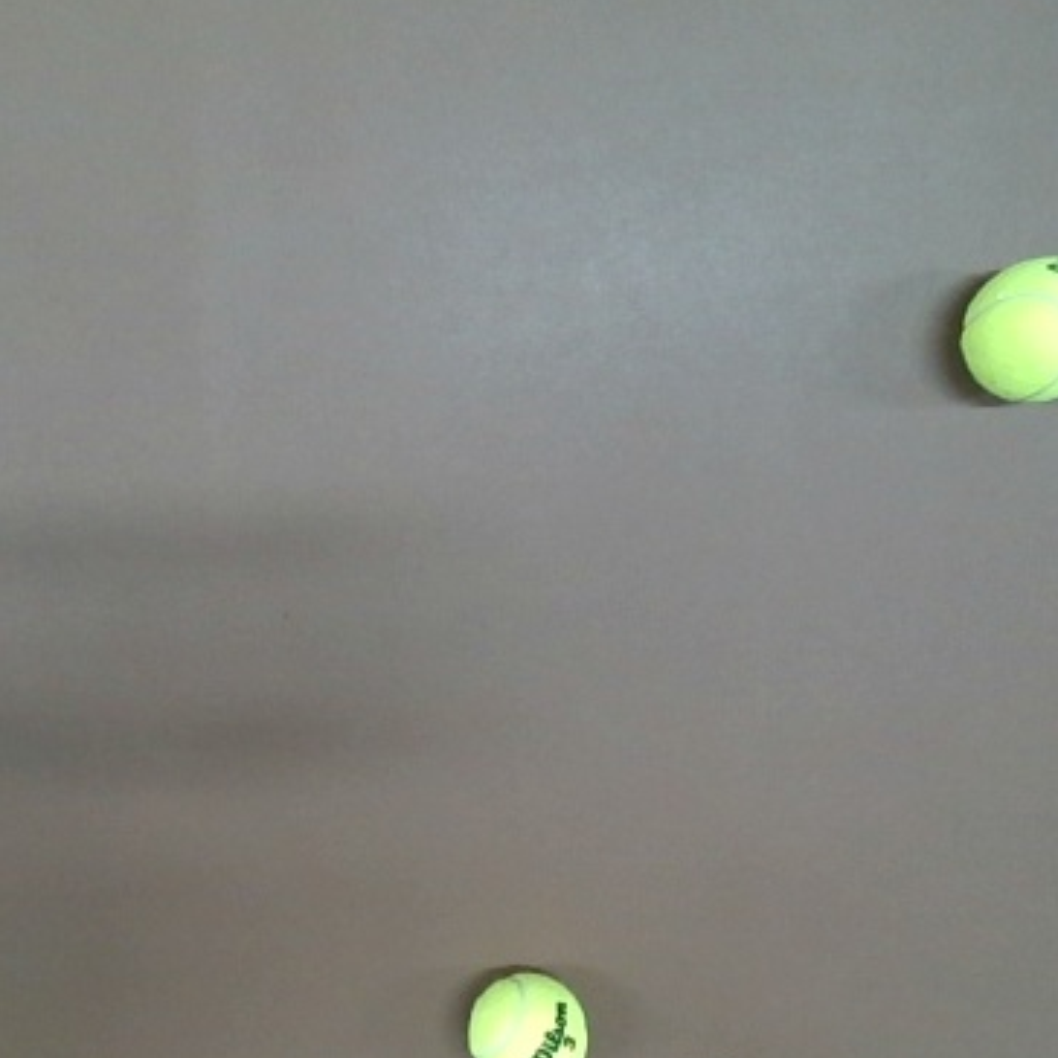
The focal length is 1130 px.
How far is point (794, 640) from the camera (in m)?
0.615
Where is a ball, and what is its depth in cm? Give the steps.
Location: (1042, 324)
Endpoints: (1039, 260), (1039, 399)
Span in pixels = 399 - 260 = 139 px
True span ≈ 6.4 cm
Distance = focal length · true span / span in pixels = 1130 · 6.4 / 139 = 52.0 cm
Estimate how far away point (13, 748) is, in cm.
64.2
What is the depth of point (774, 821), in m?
0.644
